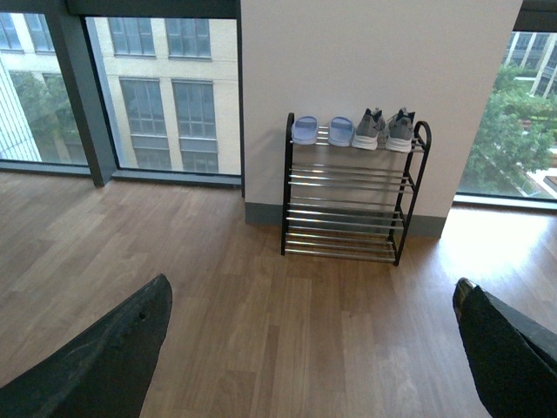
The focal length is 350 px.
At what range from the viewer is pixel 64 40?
4.999 ft

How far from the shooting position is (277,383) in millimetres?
925

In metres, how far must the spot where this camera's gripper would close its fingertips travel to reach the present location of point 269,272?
1.194

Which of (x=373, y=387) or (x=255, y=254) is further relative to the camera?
(x=255, y=254)

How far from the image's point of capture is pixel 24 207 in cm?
169.8

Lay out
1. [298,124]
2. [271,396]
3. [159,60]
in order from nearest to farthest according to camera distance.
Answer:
[271,396] < [298,124] < [159,60]

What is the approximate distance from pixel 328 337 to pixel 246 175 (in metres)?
0.677

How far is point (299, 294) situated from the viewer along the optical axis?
117.9 cm

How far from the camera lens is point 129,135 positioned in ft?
6.167

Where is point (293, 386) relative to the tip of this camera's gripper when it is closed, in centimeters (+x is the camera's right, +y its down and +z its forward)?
(3.2, 43.7, 81.6)

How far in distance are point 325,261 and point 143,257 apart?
28.03 inches

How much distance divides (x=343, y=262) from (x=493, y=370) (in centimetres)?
125.1

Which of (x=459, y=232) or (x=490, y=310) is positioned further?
(x=459, y=232)

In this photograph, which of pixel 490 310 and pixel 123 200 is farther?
pixel 123 200

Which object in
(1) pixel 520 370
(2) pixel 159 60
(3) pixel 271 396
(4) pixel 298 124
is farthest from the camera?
(2) pixel 159 60

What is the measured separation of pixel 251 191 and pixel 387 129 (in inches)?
22.27

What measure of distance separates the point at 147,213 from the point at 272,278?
0.745m

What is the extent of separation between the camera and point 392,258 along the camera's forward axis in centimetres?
134.4

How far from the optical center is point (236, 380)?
36.62 inches

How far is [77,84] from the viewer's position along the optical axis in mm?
1620

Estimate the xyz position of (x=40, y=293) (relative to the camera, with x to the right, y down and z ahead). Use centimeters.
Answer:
(-83.5, 28.1, 120.7)

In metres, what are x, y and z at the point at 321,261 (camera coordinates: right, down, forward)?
(0.164, 0.181, 1.316)

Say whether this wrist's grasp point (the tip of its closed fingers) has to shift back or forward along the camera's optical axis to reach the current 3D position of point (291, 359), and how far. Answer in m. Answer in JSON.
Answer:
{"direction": "forward", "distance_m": 0.878}

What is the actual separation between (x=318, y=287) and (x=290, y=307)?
0.132m

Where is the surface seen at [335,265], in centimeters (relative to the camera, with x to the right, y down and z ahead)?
(21.4, 19.2, 129.6)

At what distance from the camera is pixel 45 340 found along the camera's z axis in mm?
1047

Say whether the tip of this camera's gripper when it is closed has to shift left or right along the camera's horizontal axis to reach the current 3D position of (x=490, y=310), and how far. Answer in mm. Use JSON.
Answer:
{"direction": "right", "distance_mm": 43}
